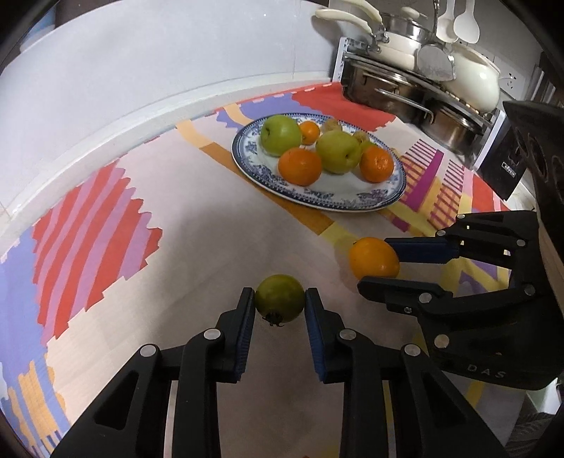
Q: Would you say the blue-patterned white plate at (373, 201) or point (244, 74) is farther from the camera?
A: Point (244, 74).
Q: Please give distance of the colourful patterned cloth at (105, 229) from the blue-patterned white plate at (373, 201).
A: About 272 millimeters.
Q: which is deeper the small green fruit at (279, 298) or point (182, 266)
A: Point (182, 266).
Q: Which sits further from the lens, point (425, 202) or the colourful patterned cloth at (105, 229)?
A: Point (425, 202).
Q: How far does the camera sit from point (372, 378)?
A: About 54 millimeters.
